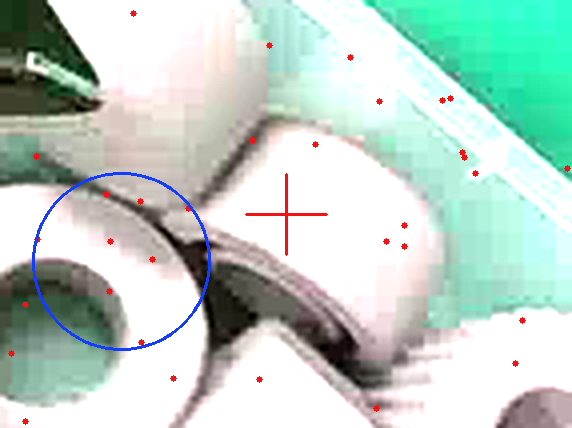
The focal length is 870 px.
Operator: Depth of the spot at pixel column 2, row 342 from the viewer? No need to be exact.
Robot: Looks like 0.35 m.
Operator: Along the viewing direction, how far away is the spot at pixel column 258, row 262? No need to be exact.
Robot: Depth: 0.30 m.
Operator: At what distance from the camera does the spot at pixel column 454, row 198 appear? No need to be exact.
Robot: Estimated at 0.30 m.
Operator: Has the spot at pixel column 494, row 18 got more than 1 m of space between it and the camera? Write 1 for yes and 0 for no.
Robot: 0
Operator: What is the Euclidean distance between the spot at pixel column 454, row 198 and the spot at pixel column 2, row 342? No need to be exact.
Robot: They're about 0.18 m apart.
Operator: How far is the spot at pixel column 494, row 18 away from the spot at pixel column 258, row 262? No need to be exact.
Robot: 0.24 m or so.
